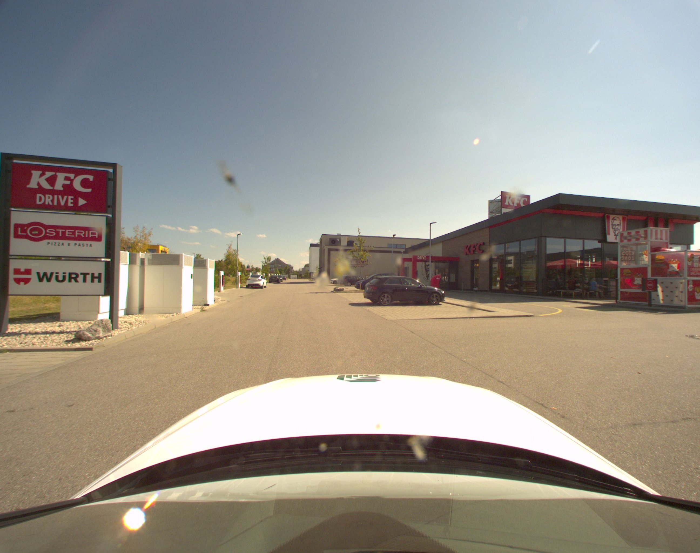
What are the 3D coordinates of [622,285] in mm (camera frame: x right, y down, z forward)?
(13938, 537, 13640)

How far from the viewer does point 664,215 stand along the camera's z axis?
1950 centimetres

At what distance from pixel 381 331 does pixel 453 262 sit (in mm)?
22691

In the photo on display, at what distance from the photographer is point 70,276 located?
6664 mm

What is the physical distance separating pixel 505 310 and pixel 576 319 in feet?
7.54

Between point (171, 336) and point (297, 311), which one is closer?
point (171, 336)

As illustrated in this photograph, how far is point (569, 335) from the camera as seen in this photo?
6659mm

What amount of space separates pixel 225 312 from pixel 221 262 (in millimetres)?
72142

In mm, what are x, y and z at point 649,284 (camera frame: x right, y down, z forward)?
(13548, 414, 12046)

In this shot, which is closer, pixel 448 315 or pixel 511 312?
pixel 448 315

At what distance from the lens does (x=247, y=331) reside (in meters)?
7.31

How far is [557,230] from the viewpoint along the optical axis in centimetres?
1805

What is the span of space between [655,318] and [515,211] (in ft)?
40.0

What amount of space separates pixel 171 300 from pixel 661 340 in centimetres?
1470

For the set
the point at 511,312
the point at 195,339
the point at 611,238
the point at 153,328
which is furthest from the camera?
the point at 611,238

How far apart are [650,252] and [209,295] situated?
70.4 ft

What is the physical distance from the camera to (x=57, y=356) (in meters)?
5.17

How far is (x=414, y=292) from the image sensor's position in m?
12.8

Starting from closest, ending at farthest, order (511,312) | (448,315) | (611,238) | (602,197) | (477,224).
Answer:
(448,315)
(511,312)
(602,197)
(611,238)
(477,224)

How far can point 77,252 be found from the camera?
6.67 meters

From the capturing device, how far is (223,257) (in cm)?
6550

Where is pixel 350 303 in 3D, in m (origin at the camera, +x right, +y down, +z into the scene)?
(-0.24, 1.47, 13.86)

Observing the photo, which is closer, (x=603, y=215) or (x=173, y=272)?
(x=173, y=272)
